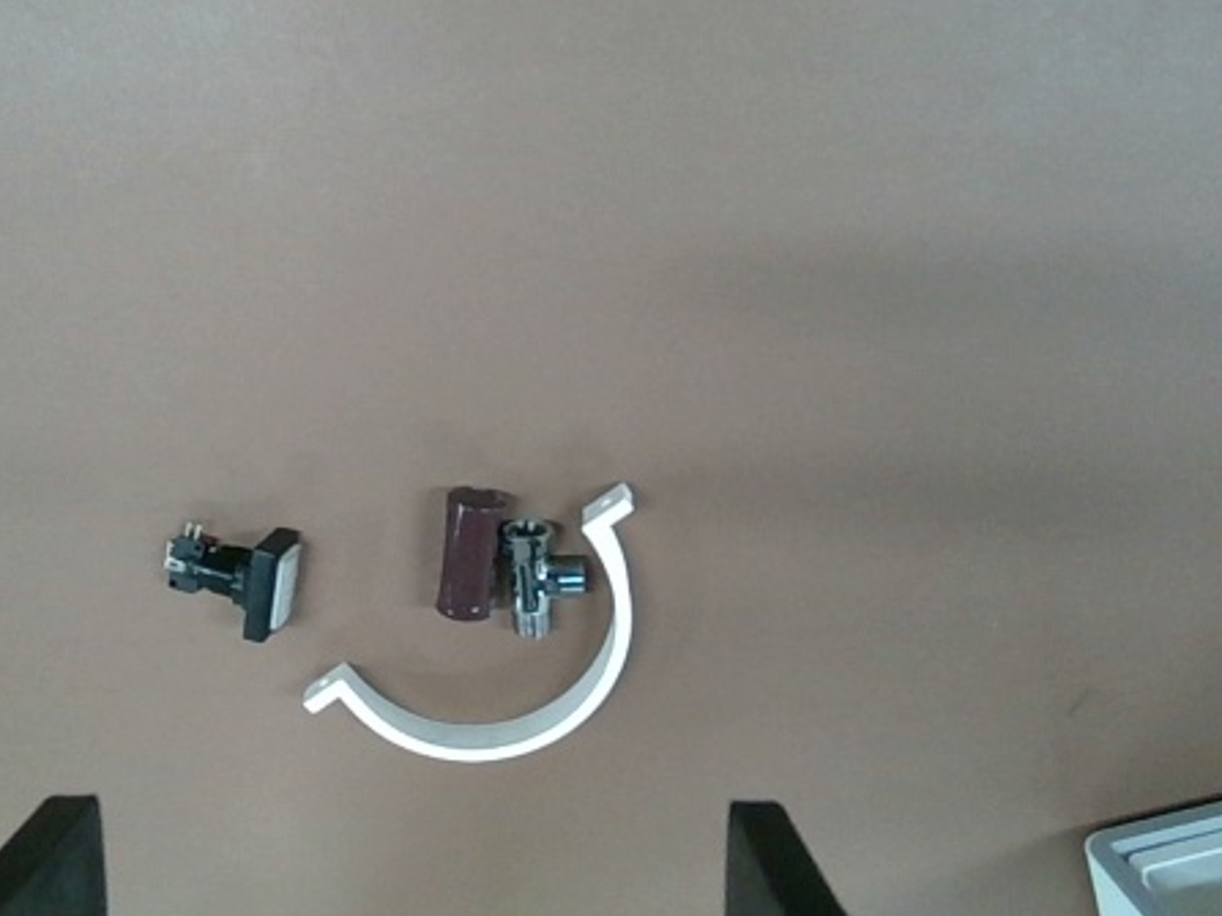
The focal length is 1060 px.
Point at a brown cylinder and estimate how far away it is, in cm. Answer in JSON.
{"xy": [477, 509], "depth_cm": 50.5}
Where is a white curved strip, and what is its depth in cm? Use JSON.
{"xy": [457, 742], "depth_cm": 55.4}
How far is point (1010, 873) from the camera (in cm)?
58.5
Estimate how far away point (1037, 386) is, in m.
0.503
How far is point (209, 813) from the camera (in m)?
0.591
